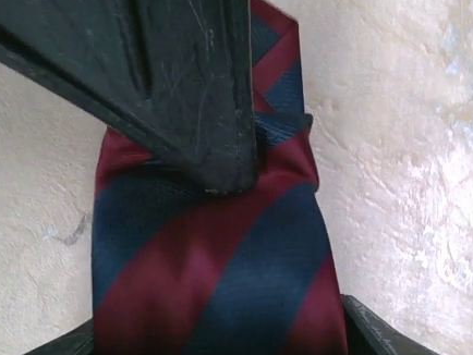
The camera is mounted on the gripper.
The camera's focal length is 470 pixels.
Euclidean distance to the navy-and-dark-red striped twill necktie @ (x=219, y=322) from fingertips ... 3.7 cm.
